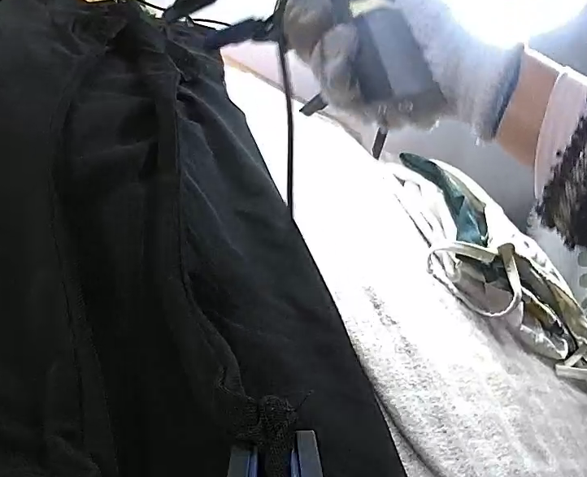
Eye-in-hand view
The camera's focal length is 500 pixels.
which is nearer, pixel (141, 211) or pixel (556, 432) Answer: pixel (141, 211)
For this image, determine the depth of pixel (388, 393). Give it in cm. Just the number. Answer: 21.9
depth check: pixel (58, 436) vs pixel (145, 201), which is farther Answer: pixel (145, 201)
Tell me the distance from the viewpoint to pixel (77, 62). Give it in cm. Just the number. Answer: 29.0
